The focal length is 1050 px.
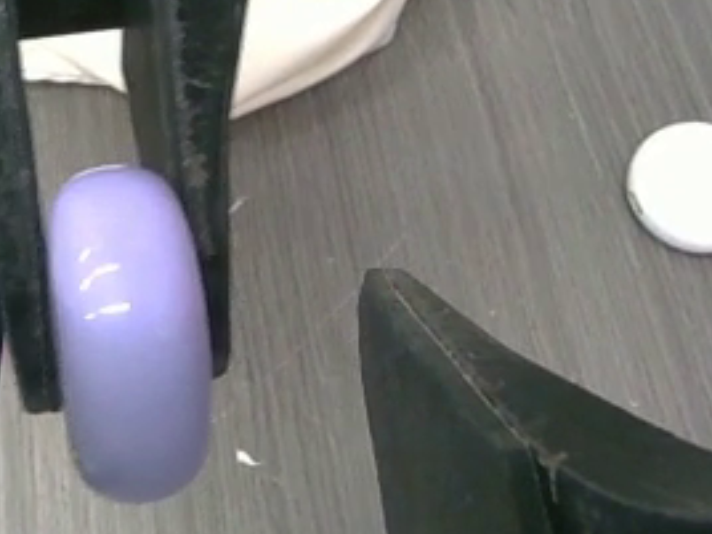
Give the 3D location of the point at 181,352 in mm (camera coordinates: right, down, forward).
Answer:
(-23, 11, 138)

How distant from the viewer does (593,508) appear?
69 mm

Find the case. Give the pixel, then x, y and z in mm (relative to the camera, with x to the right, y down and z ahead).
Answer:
[131,338], at (-29, 9, 135)

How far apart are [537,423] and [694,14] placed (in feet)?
1.268

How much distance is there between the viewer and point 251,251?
1.277 feet

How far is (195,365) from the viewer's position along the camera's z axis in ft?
0.460

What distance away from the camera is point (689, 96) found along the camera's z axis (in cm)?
42.7

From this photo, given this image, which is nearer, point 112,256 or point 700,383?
point 112,256

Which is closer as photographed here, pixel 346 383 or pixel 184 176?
pixel 184 176

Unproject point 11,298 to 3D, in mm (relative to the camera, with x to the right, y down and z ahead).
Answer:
(-53, 5, 156)

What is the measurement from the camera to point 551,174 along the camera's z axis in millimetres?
410

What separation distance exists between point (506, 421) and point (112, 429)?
6.4 cm

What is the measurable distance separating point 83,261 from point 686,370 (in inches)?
11.60

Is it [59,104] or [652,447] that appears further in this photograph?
[59,104]

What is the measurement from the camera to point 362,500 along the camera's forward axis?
0.364m

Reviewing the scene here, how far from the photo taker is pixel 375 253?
39.3 centimetres

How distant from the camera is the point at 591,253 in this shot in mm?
401

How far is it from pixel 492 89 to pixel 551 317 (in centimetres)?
9.4
